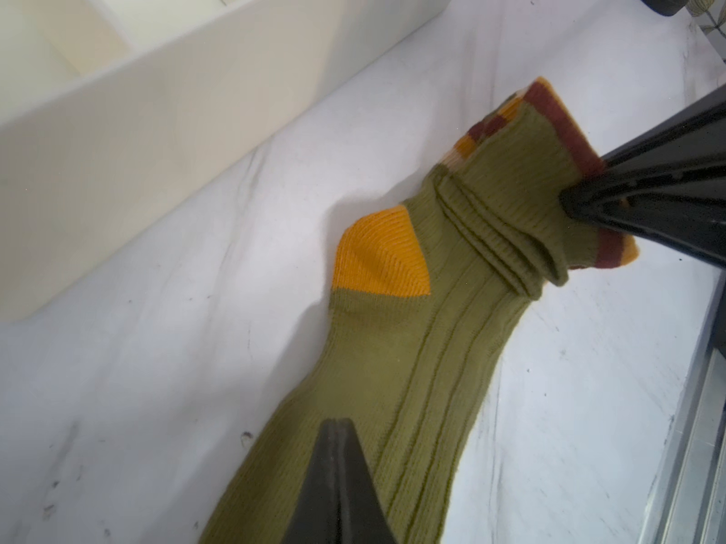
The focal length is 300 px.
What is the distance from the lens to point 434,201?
16.1cm

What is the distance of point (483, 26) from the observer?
8.76 inches

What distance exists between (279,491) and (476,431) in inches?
3.83

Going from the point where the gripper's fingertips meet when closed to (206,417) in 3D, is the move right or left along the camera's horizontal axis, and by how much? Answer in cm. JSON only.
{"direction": "left", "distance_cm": 4.9}

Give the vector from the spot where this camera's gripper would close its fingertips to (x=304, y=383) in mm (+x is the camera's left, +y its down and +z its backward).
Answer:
(15, -6, -29)

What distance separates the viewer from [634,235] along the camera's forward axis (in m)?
0.13

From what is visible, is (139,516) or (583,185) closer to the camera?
(139,516)

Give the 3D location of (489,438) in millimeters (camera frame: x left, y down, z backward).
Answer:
(-61, 76, -158)

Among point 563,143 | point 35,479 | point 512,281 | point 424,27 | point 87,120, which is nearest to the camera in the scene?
point 87,120

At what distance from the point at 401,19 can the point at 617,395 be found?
24.0cm

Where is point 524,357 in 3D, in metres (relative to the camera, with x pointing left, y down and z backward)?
(-0.087, 0.044, -0.177)

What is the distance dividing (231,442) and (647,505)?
238 mm

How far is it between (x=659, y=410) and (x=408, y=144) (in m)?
0.23

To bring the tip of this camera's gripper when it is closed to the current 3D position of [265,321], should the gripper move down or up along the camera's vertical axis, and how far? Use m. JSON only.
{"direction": "up", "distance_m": 0.030}

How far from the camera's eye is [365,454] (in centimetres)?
12.5

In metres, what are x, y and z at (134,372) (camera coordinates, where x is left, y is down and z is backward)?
(0.081, 0.033, -0.102)

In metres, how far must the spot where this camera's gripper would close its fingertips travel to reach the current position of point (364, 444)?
0.04

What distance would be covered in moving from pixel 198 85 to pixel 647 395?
289 mm

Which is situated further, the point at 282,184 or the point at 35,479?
the point at 282,184

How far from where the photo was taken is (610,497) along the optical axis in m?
0.18

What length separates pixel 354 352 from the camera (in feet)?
0.43

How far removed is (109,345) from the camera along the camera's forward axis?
0.10m

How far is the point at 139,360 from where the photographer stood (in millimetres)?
103

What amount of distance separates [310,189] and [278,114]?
0.03 m

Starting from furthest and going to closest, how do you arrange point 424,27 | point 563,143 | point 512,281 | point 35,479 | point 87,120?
point 424,27 > point 512,281 > point 563,143 > point 35,479 > point 87,120

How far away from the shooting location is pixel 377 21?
0.14 metres

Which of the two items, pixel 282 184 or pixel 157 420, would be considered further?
pixel 282 184
